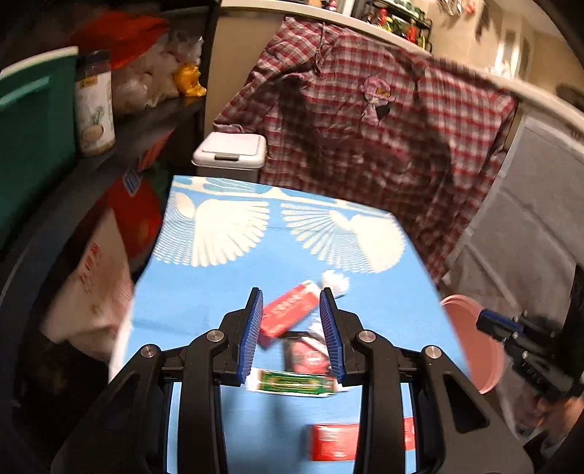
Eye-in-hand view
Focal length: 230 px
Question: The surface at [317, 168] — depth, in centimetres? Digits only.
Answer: 78.6

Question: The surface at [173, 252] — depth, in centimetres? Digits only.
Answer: 30.3

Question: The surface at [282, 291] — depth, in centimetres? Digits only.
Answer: 30.4

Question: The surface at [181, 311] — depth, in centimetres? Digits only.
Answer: 23.7

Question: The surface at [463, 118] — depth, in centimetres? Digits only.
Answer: 39.9

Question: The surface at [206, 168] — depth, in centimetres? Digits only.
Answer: 53.5

